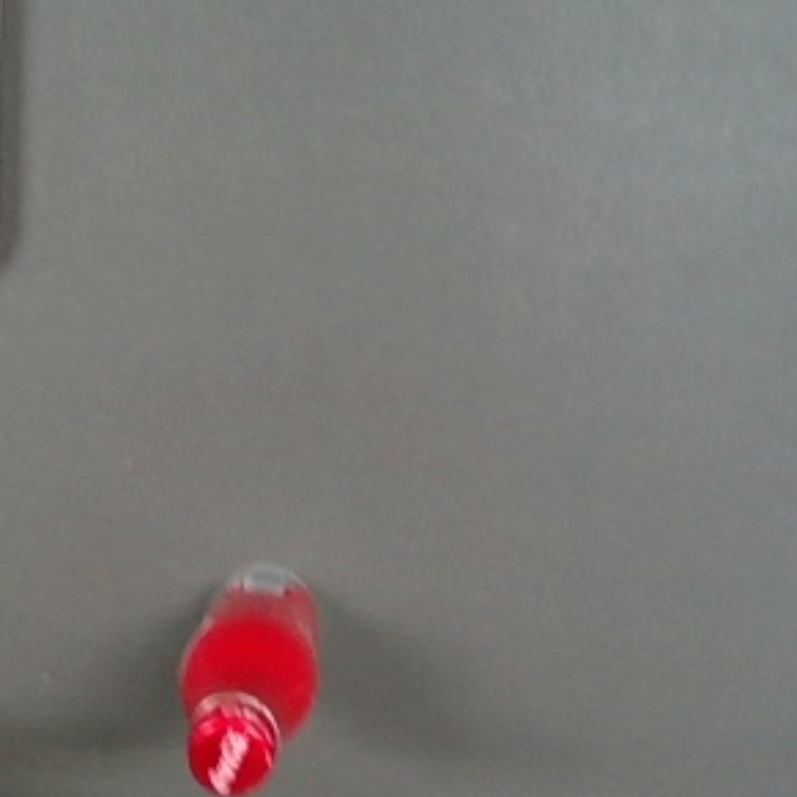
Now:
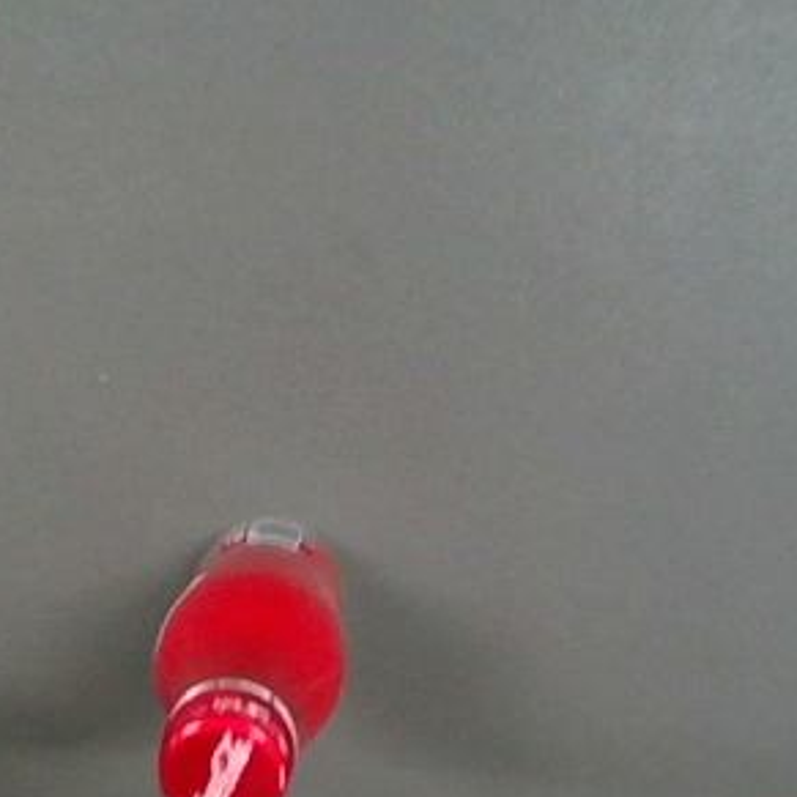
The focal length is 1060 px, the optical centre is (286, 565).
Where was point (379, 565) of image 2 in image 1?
[348, 599]
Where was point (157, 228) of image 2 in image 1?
[166, 350]
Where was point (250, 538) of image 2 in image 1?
[245, 583]
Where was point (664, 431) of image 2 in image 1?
[563, 487]
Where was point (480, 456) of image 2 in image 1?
[422, 512]
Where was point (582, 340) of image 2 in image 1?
[495, 421]
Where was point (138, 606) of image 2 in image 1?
[163, 638]
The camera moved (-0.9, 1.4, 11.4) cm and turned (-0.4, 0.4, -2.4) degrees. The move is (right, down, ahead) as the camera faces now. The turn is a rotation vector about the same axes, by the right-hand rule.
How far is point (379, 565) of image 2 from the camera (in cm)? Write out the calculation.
In image 1: (348, 599)
Lens distortion: small
Without the rotation = (348, 599) rotated by (0.4, -0.4, 2.4) degrees = (339, 594)
Shift in x = 339 − 379 = -40 px
Pixels from centre = 339 − 286 = 53 px
Depth = (focal length × move right − pixels from centre × move ahead) / shift = (1060 × (-0.9) − 53 × 11.4) / (-40) = (-954 − 604.2) / (-40) = -1558.2 / (-40) = 39.0 cm
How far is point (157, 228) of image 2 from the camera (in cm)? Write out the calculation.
In image 1: (166, 350)
Lens distortion: small
Without the rotation = (166, 350) rotated by (0.4, -0.4, 2.4) degrees = (168, 337)
Shift in y = 337 − 228 = 109 px
Pixels from centre = 337 − 565 = -228 px
Depth = (focal length × move down − pixels from centre × move ahead) / shift = (1060 × 1.4 − (-228) × 11.4) / 109 = (1484 − (-2599.2)) / 109 = 4083.2 / 109 = 37.5 cm
